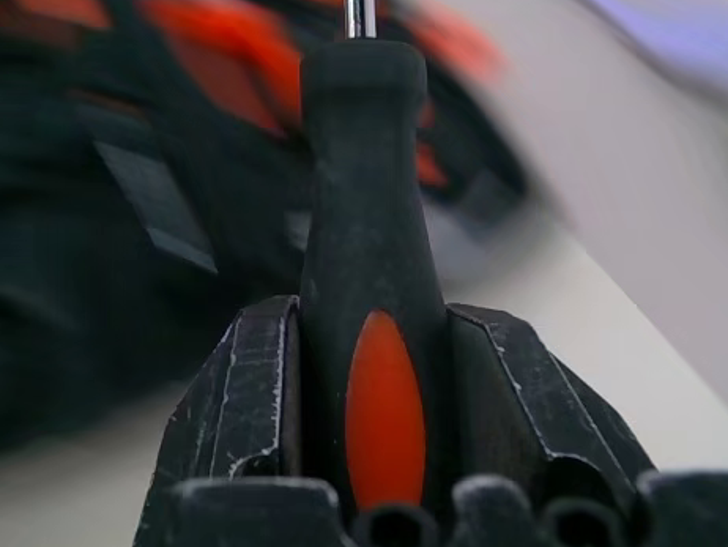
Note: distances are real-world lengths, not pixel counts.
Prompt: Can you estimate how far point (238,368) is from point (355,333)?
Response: Approx. 0.8 inches.

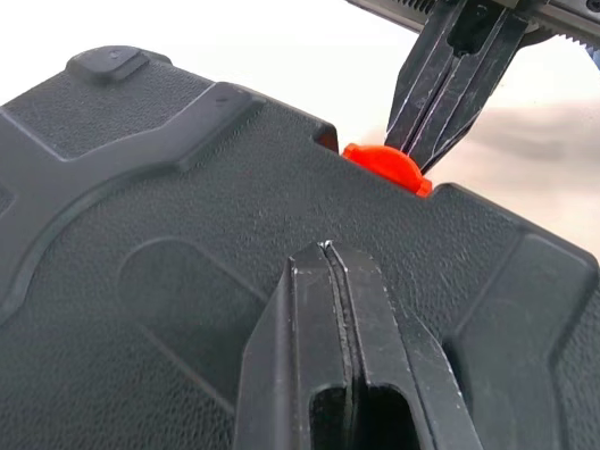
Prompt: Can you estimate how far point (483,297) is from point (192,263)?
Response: Approx. 2.6 inches.

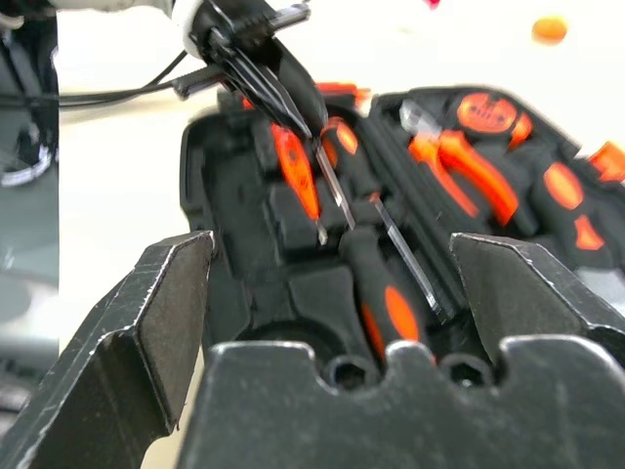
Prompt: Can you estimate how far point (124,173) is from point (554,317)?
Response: Approx. 11.4 inches.

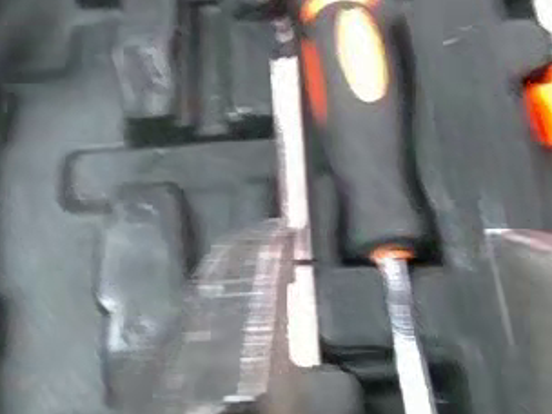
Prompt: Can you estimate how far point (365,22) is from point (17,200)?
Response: Approx. 4.0 inches.

